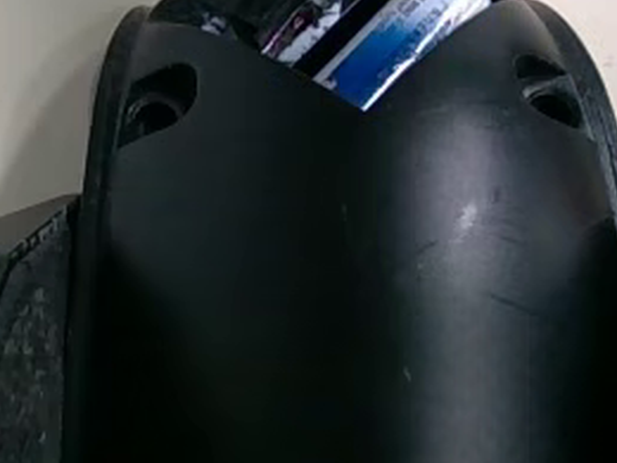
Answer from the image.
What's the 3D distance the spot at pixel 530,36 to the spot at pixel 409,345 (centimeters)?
4.1
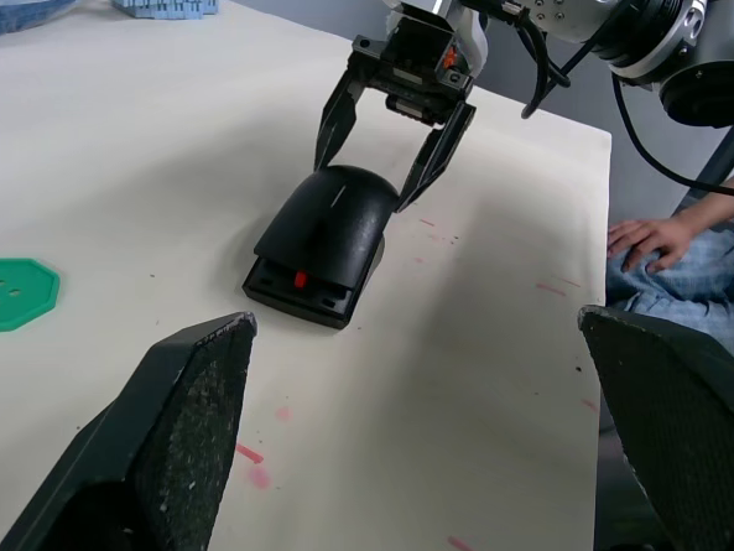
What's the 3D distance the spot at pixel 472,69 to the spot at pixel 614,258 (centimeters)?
73.5
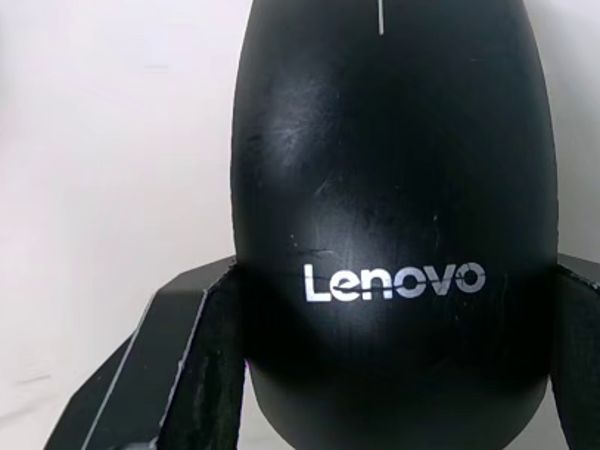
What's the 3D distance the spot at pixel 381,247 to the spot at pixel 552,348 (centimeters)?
3.2
